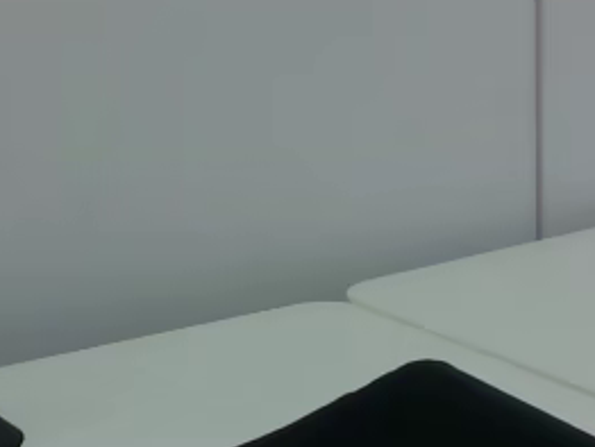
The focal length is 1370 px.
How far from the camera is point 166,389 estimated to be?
71.7 centimetres

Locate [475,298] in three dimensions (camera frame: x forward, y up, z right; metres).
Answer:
(0.847, -0.046, 0.109)

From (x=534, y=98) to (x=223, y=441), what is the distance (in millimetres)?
439

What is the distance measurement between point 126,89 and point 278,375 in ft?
0.749

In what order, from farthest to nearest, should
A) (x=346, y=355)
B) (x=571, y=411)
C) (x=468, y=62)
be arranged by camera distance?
(x=468, y=62) → (x=346, y=355) → (x=571, y=411)

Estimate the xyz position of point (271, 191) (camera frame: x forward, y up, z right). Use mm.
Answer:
(912, 21, -17)

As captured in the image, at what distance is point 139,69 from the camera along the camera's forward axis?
858 mm

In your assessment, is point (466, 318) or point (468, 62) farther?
point (468, 62)

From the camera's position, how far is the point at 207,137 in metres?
0.886

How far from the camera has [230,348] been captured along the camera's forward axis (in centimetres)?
78.3

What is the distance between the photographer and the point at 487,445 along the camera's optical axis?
582 mm

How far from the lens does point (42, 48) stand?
2.727ft

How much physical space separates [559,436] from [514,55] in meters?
0.430

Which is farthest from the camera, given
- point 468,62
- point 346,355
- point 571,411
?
point 468,62

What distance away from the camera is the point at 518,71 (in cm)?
96.9

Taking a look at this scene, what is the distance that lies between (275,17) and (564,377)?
320 millimetres

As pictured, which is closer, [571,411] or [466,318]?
[571,411]

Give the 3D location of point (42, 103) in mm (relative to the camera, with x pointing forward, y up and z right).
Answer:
(837, 73, -155)

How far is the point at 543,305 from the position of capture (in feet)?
2.707

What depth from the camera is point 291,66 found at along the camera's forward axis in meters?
0.899

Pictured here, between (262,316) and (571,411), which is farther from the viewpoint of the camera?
(262,316)

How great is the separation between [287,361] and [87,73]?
228 mm
